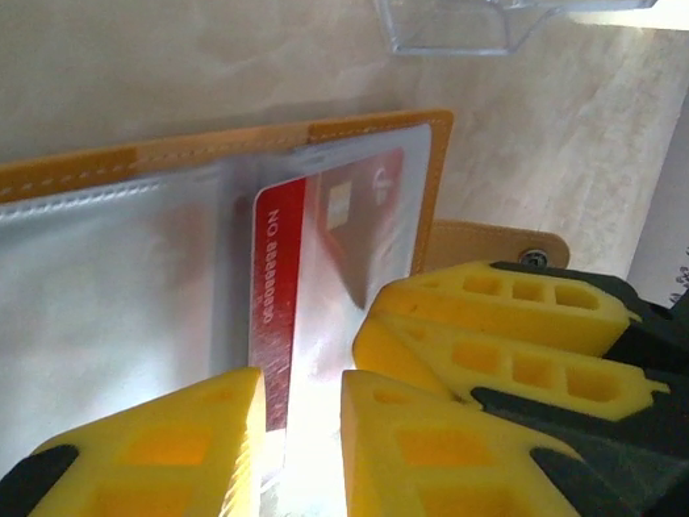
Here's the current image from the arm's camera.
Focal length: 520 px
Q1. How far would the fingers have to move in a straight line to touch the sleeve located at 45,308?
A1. Looks like 1.8 inches.

